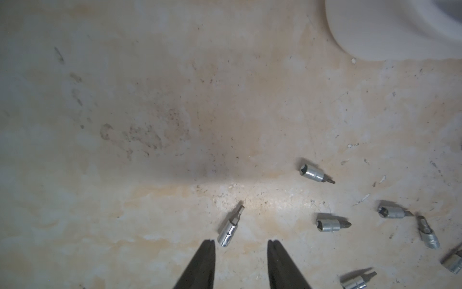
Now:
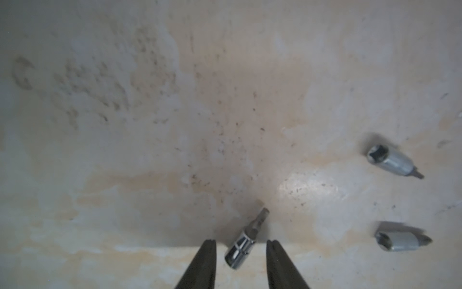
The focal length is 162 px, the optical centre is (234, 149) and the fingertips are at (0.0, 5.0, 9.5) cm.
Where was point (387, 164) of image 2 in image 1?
[307, 175]
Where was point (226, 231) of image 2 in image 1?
[218, 222]
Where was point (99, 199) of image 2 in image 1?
[138, 203]
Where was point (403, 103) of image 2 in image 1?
[315, 141]
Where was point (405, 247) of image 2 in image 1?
[331, 228]
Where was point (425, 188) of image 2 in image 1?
[341, 190]
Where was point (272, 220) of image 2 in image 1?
[247, 213]
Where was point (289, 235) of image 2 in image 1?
[259, 224]
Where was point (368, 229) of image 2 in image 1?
[310, 218]
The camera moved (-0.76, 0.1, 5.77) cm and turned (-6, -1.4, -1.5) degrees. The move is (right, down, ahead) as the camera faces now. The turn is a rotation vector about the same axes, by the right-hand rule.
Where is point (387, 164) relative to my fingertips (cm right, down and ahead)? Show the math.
Same point in image 1: (307, 175)
Lens distortion: small
Without the rotation = (307, 175) rotated by (6, 1.4, 1.5) degrees = (310, 160)
Parallax in x = 310 - 387 = -77 px
Pixels from centre = 310 - 234 = 76 px
Depth = (focal length * move right - pixels from centre * move ahead) / parallax = (162 * (-0.76) - 76 * 5.77) / (-77) = (-123.12 - 438.52) / (-77) = -561.64 / (-77) = 7.3 cm
Right of the camera = (x - centre x) * depth / focal length = (387 - 234) * 7.3 / 162 = 6.9 cm
Down from the camera = (y - centre y) * depth / focal length = (164 - 149) * 7.3 / 162 = 0.7 cm
Offset = (right, down, depth) - fingertips = (6.9, 0.7, 7.3) - (0.0, 5.0, 9.5) = (6.9, -4.3, -2.2) cm
Is that point where the fingertips would close? no
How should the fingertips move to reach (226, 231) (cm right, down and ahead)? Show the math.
Same point in image 1: (218, 222)
Lens distortion: small, but non-square pixels can throw off triangulation
Depth ~ 9.6 cm
Right of the camera ~ -0.5 cm
Down from the camera ~ 4.5 cm
Offset = (right, down, depth) - fingertips = (-0.5, 4.5, 9.6) - (0.0, 5.0, 9.5) = (-0.5, -0.5, 0.1) cm
Is that point where the fingertips would close? yes
